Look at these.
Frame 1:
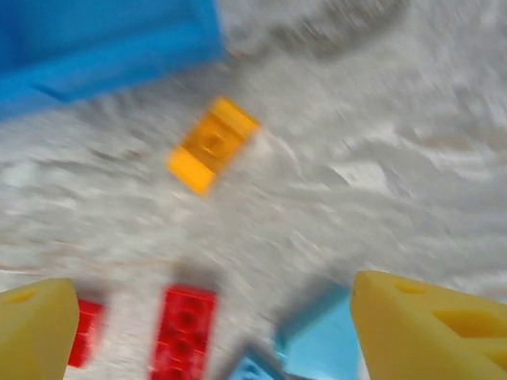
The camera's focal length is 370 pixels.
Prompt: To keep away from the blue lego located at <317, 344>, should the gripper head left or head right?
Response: left

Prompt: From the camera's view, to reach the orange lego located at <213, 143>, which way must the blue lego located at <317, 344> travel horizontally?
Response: left

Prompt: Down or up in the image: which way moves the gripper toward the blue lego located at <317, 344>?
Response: down

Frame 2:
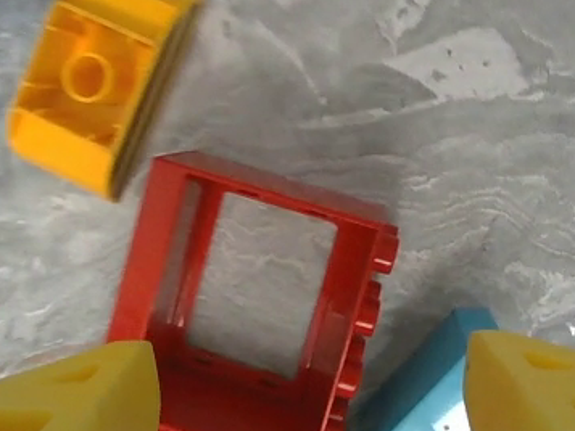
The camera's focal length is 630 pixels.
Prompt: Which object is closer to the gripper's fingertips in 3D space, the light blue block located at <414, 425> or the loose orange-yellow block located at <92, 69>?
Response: the light blue block

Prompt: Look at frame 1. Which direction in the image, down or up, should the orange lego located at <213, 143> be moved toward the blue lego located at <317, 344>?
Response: down

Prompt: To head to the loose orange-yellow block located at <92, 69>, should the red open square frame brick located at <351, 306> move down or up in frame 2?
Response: up

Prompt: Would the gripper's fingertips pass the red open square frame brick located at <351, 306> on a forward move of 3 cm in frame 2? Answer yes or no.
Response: no

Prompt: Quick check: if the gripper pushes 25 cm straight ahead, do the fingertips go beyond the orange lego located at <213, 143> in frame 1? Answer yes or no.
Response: yes

